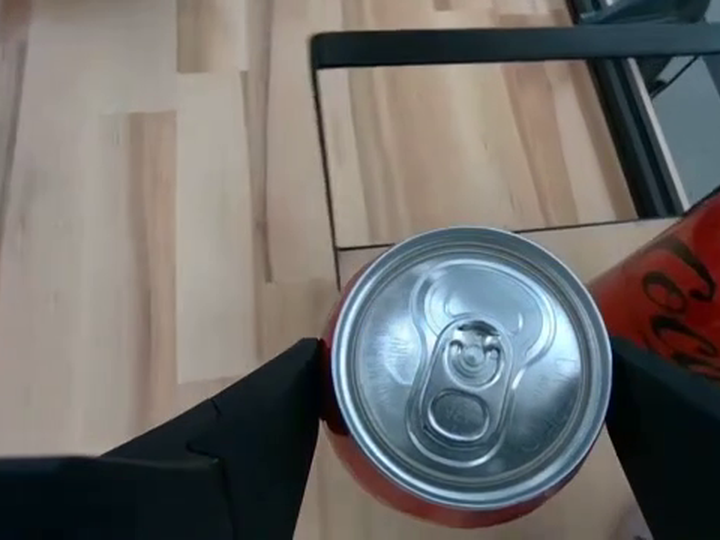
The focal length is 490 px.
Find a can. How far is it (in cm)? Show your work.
Pixel: (470, 357)
Edges: (326, 374), (610, 380)
Span in pixels = √((610 − 326)² + (380 − 374)²) = 284 px
Actual span ≈ 5.5 cm
Distance from the camera = focal length × actual span ÷ span in pixels = 490 × 5.5 ÷ 284 = 9.5 cm
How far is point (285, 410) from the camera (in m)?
0.08
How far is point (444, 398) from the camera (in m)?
0.09
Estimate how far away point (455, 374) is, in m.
0.10
